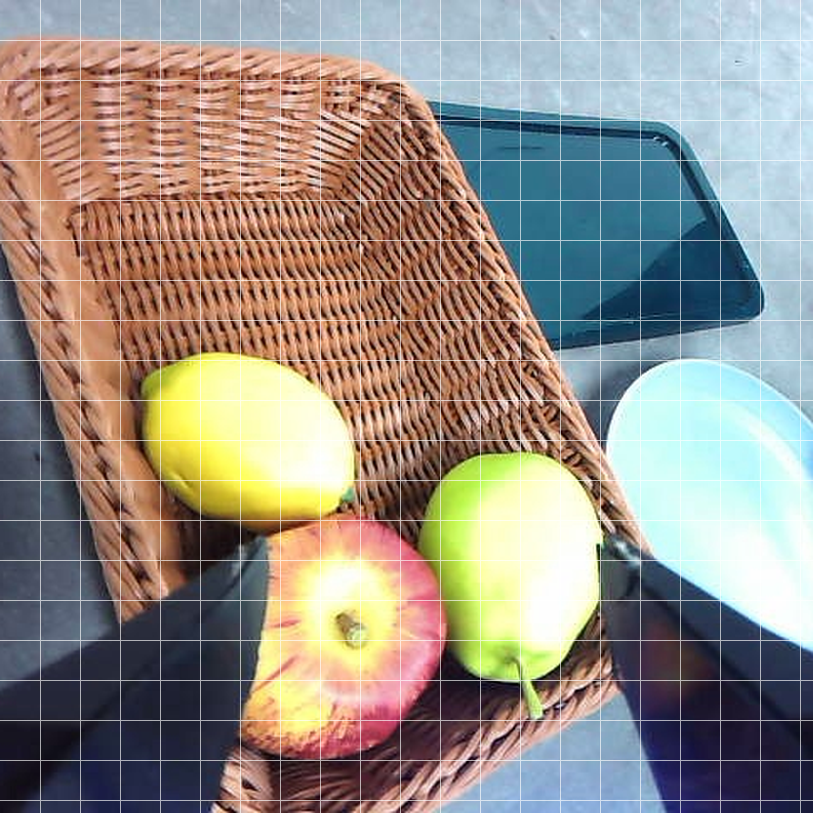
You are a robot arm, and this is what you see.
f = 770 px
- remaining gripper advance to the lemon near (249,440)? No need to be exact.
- Approx. 13 centimetres
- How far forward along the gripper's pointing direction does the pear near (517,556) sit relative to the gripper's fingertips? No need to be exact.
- Approx. 12 centimetres
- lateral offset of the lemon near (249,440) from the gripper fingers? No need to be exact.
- Left 6 centimetres
